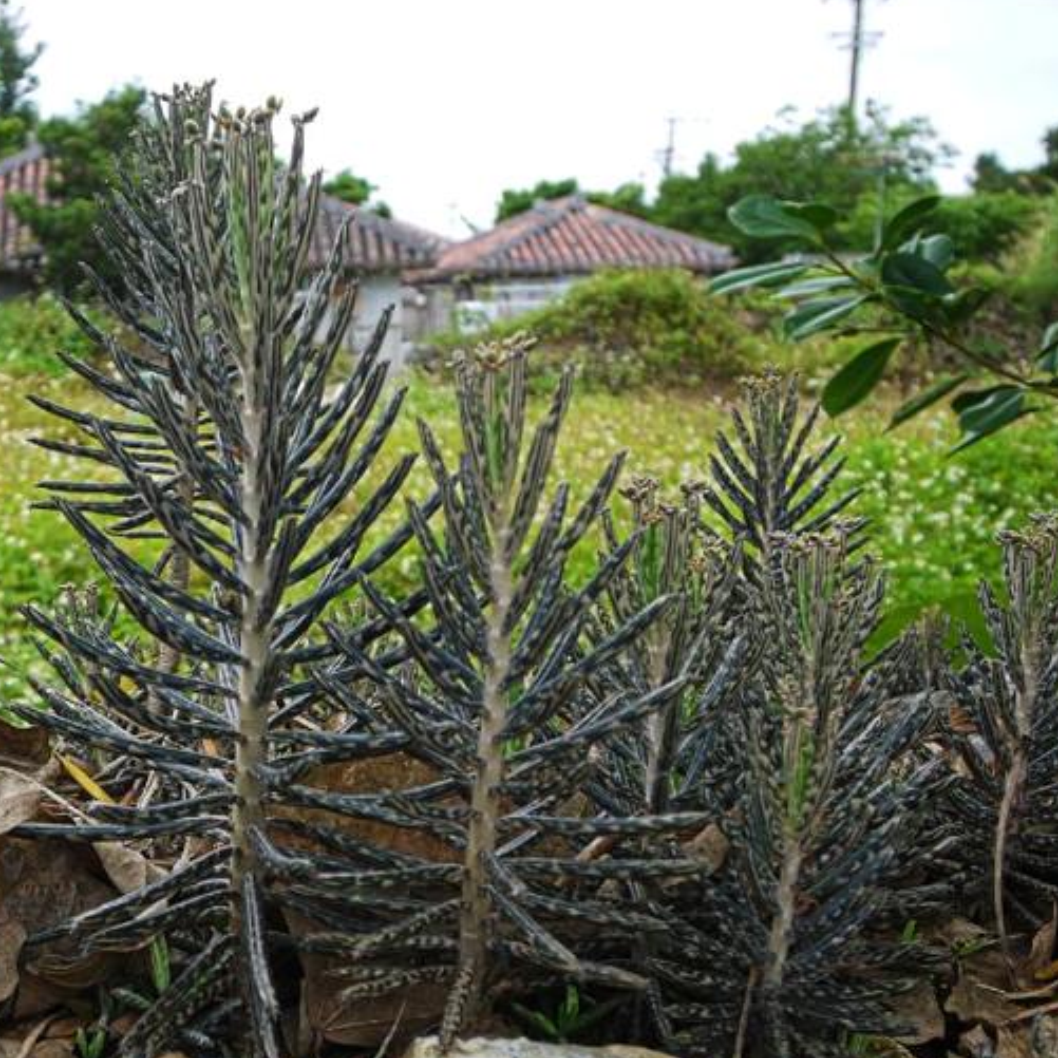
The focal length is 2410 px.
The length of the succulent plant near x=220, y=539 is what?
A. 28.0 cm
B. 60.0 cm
A

